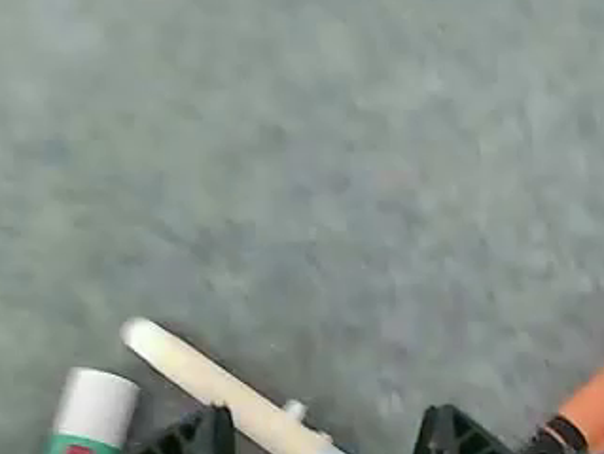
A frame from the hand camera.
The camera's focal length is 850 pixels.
The distance from the camera to the cream pen at [199, 379] comes out to 257 mm.
A straight line from the cream pen at [199, 379] to point [440, 209] would be 92 mm long.
Seen from the camera, point [358, 209] lies at a depth of 280 mm.
Weighing point [597, 364] against point [211, 40] for camera distance, the nearer is point [597, 364].
Between point [286, 14] and point [523, 203], the more distant from the lens is point [286, 14].
Point [440, 209] has a depth from the camera of 269 mm.
The Euclidean distance from point [523, 203] to point [211, 40] measures 148 mm.
The z-distance from the camera to point [400, 362] is 248 mm.
